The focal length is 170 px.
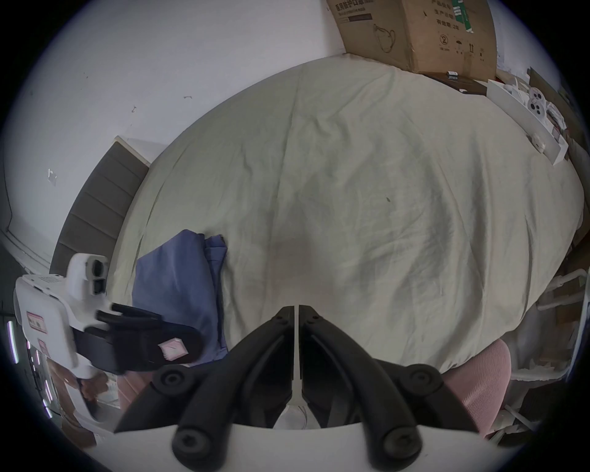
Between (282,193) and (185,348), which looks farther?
(282,193)

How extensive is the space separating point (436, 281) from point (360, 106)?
1.073 feet

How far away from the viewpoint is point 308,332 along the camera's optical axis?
0.254ft

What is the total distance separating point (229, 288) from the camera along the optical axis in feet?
0.662

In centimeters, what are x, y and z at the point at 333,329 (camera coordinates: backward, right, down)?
(-7.7, 1.9, 4.6)

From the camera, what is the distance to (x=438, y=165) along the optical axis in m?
0.163

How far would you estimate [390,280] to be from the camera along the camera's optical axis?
0.142 meters

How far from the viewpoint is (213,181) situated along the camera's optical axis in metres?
0.326

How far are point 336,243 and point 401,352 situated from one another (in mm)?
125

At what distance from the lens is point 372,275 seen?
0.151 m

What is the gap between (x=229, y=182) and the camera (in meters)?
0.298

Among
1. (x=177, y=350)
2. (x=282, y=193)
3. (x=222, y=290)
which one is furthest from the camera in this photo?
(x=282, y=193)

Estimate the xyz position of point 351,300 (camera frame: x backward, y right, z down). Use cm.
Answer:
(-14.9, 5.2, 5.9)

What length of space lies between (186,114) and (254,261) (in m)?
1.129

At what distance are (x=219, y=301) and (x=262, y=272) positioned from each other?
0.072 m

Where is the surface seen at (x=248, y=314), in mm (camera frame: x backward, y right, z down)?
(-179, -52, 88)

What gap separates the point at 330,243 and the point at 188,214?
0.292 meters

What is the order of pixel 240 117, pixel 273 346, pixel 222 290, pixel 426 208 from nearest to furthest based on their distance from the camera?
pixel 273 346 → pixel 426 208 → pixel 222 290 → pixel 240 117

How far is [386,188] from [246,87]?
3.326 feet

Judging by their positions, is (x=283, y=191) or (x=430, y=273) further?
(x=283, y=191)

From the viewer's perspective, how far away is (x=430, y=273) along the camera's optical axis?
0.420ft

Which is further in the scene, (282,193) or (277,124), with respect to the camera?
(277,124)

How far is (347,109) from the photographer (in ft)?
0.893
